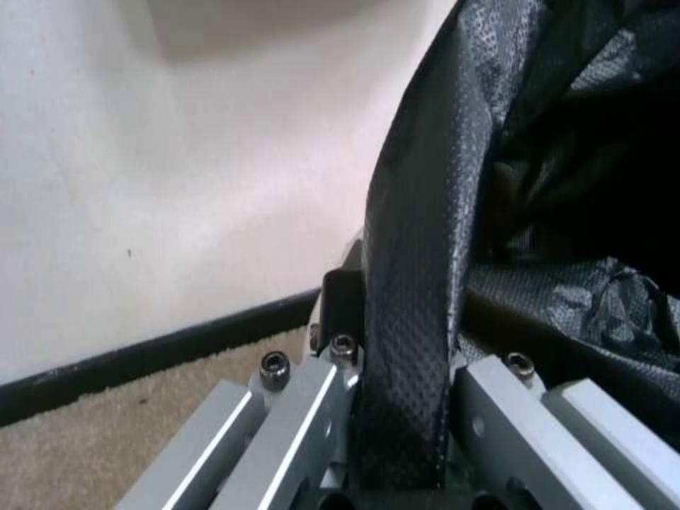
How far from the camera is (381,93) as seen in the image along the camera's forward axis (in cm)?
41.3

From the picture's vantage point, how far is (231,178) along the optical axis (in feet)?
1.297

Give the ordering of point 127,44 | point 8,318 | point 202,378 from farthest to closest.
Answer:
point 202,378 > point 8,318 > point 127,44

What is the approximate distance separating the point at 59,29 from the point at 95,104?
48 mm

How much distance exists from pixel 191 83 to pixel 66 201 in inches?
6.09

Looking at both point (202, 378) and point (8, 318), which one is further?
point (202, 378)

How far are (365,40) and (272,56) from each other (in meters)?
0.101

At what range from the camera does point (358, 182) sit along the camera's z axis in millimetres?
468

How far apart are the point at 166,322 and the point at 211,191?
167 mm

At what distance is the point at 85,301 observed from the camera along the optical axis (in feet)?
1.327

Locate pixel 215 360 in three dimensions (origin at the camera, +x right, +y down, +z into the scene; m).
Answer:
(-0.187, 0.118, 0.515)

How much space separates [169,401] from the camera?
18.71 inches

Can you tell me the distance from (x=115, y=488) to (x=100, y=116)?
12.64 inches

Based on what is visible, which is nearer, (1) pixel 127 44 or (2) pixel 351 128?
(1) pixel 127 44

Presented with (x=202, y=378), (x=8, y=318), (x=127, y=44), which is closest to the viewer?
(x=127, y=44)

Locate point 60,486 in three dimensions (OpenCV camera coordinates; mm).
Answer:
(-330, 204, 402)

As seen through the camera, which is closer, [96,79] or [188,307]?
[96,79]

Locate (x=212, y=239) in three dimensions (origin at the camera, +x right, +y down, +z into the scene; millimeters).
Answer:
(-159, -15, 427)

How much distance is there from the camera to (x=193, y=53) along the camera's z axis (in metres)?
0.317

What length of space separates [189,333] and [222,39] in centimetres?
30.5

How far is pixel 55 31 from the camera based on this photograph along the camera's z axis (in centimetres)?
27.2

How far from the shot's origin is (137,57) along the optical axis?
302 mm

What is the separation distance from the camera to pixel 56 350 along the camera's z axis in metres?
0.423
